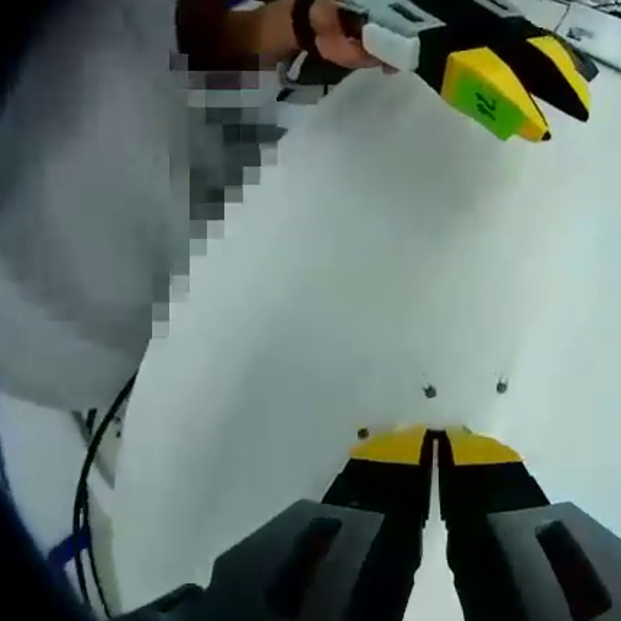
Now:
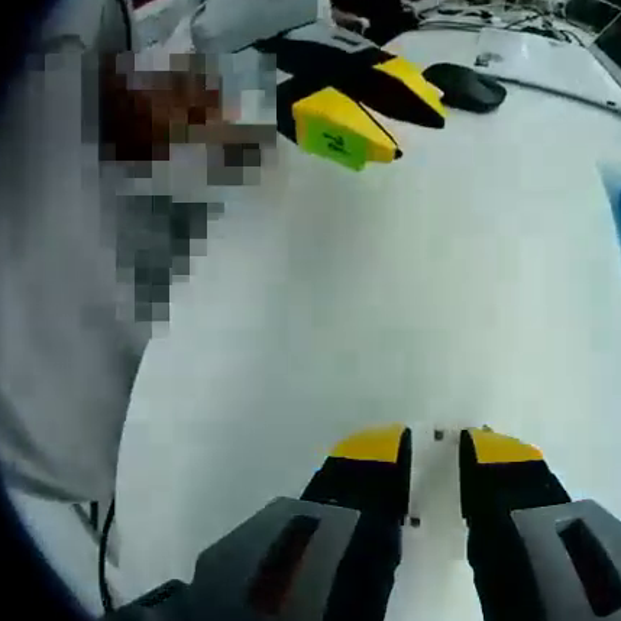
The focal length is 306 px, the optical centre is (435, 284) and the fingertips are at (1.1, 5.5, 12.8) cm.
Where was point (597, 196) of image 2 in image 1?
out of view
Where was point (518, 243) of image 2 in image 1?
[587, 231]
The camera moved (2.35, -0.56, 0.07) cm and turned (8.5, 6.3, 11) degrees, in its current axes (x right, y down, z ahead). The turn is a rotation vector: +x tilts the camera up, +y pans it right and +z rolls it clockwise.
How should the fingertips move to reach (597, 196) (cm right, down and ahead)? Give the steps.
Match in image 1: out of view, so can't triangulate
Estimated depth ≈ 21.4 cm
Right of the camera ≈ 13.0 cm
Down from the camera ≈ -7.1 cm
Offset = (right, down, depth) − fingertips = (13.0, -7.1, 21.4) − (1.1, 5.5, 12.8) = (11.9, -12.6, 8.6) cm
Between the fingers? no
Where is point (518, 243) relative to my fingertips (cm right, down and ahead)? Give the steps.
Match in image 1: (587, 231)
Lens distortion: too large to triangulate
Estimated depth ≈ 18.5 cm
Right of the camera ≈ 5.2 cm
Down from the camera ≈ -2.6 cm
Offset = (right, down, depth) − fingertips = (5.2, -2.6, 18.5) − (1.1, 5.5, 12.8) = (4.1, -8.1, 5.7) cm
Between the fingers? no
